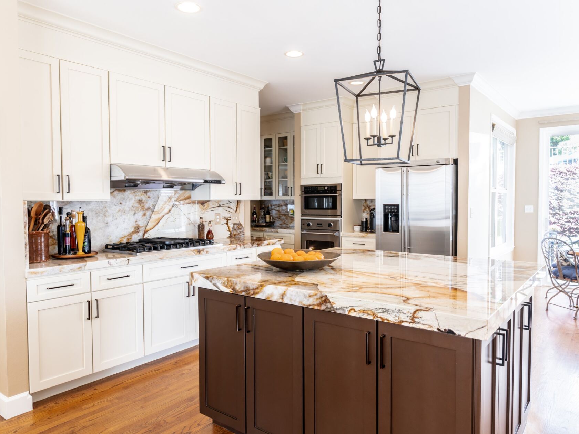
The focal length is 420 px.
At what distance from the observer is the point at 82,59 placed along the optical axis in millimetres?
3143

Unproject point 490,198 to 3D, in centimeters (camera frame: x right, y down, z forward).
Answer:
(245, -22, 504)

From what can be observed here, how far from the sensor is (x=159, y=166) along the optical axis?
143 inches

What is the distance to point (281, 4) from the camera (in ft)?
9.18

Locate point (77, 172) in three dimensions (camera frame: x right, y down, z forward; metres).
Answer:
(-1.59, -0.34, 3.13)

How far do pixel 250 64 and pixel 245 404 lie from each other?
3.06 metres

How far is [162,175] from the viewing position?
349 centimetres

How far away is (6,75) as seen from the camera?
2.54 meters

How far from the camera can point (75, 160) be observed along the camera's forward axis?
3120 millimetres

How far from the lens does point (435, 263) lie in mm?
2536

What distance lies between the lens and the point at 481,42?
136 inches

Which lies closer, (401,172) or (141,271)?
(141,271)

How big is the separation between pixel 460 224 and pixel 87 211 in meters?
3.69

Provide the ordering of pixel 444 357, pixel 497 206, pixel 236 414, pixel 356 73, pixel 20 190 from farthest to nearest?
pixel 497 206 → pixel 356 73 → pixel 20 190 → pixel 236 414 → pixel 444 357

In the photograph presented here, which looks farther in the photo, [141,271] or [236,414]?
[141,271]

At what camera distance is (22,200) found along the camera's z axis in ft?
8.65

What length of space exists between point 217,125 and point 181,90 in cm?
52

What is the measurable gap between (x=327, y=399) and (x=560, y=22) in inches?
125

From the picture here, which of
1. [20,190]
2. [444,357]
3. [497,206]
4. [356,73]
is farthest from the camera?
[497,206]

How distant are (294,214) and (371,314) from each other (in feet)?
14.7

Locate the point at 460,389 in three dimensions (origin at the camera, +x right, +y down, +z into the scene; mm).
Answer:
(622, 627, 1502)

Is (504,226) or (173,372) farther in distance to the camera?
(504,226)

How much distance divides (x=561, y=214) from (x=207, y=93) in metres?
5.60
